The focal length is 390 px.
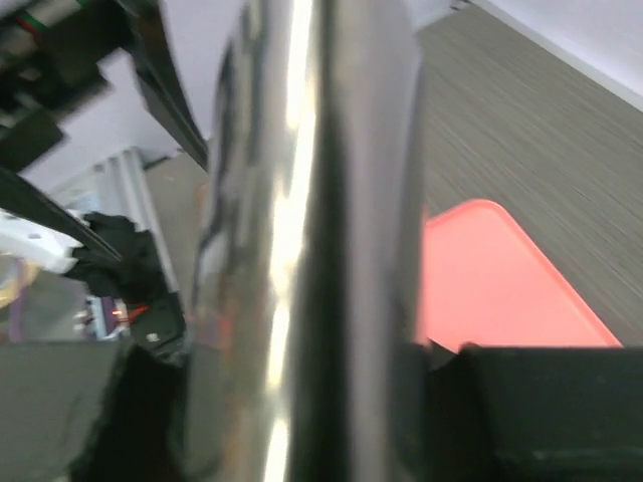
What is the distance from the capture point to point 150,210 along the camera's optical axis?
2.154ft

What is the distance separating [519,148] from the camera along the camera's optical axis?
0.56 meters

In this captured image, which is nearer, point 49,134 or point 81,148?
point 49,134

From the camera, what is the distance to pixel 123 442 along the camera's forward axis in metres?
0.03

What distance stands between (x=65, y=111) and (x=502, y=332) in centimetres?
45.3

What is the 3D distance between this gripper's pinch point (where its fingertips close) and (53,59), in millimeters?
175

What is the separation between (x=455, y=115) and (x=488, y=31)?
21.3cm

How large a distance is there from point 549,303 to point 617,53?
414mm

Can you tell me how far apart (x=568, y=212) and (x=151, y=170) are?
0.66 meters

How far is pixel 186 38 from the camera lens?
632 mm

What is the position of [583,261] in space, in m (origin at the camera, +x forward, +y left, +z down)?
(0.465, -0.311, 0.025)

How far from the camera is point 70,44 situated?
0.19 m

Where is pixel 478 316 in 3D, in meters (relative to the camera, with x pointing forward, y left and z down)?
(0.458, -0.182, 0.089)

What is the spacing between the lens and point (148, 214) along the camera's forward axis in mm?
652

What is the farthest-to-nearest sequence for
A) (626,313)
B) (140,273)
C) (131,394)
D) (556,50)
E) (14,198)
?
(556,50)
(140,273)
(626,313)
(14,198)
(131,394)

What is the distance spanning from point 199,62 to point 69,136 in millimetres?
257

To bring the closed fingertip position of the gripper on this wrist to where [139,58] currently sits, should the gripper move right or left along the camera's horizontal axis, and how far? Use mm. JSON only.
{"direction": "left", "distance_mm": 101}

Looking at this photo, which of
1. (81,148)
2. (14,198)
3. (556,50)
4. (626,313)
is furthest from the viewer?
(81,148)

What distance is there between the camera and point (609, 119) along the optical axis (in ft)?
1.82

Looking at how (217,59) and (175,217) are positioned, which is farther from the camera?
(217,59)

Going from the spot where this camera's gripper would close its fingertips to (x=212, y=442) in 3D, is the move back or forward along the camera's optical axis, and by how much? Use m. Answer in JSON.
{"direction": "back", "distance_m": 0.092}

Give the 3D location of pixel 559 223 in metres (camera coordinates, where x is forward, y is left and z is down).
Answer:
(0.495, -0.299, -0.022)

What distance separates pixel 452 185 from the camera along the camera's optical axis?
0.56m

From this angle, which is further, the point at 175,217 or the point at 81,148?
the point at 81,148

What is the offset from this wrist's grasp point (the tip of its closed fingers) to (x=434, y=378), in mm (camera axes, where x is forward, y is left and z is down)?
(-106, -15, -3)

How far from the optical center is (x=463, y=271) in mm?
488

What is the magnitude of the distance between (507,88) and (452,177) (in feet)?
0.64
